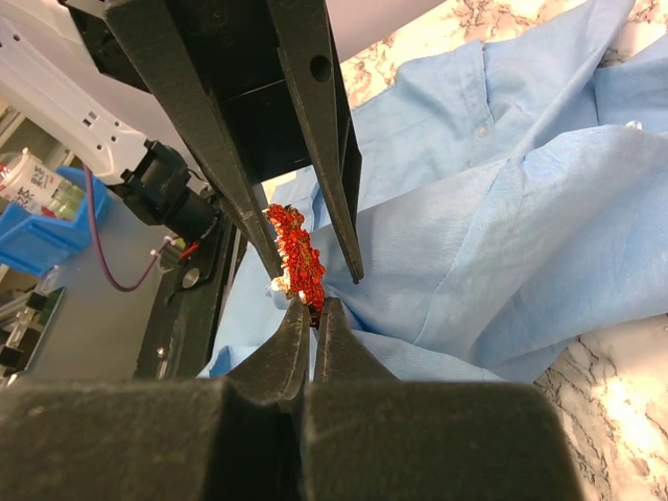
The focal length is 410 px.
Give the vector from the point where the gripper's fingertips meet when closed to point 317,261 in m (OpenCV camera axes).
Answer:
(-0.001, -0.016, 0.011)

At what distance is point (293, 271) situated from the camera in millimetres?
150

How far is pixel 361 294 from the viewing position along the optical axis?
0.608 ft

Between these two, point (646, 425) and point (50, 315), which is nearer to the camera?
point (646, 425)

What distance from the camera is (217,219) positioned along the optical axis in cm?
58.6

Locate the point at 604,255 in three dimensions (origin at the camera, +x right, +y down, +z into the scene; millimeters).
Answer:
(140, 1, 212)

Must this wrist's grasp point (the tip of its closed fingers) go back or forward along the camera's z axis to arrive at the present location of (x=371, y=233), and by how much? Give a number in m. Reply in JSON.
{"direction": "forward", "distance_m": 0.038}

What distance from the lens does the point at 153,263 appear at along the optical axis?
633mm

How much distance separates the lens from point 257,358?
90 mm

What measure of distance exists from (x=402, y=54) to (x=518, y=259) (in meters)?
0.478

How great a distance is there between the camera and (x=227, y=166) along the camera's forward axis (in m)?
0.155

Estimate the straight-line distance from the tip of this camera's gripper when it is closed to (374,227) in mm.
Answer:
55

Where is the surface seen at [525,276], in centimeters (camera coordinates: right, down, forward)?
(8.7, 1.1, 18.7)

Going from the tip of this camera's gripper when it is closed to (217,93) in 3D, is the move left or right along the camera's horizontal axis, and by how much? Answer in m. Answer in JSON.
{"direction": "left", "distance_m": 0.043}

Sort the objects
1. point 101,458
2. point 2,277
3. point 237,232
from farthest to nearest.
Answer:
point 2,277 > point 237,232 > point 101,458

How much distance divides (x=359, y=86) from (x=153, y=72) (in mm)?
489

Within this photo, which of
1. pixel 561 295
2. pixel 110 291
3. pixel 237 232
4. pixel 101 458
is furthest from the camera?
pixel 110 291

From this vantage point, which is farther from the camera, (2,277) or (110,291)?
(2,277)

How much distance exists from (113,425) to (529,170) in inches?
7.28

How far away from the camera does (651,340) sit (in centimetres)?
24.2

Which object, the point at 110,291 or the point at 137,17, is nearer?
the point at 137,17

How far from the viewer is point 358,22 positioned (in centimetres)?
63.4

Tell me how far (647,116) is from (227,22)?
32.6 centimetres

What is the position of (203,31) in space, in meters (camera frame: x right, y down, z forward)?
(-0.050, -0.083, 0.152)

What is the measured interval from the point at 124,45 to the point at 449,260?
0.149m

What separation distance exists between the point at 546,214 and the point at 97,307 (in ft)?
2.262

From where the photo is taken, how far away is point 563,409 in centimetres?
24.8
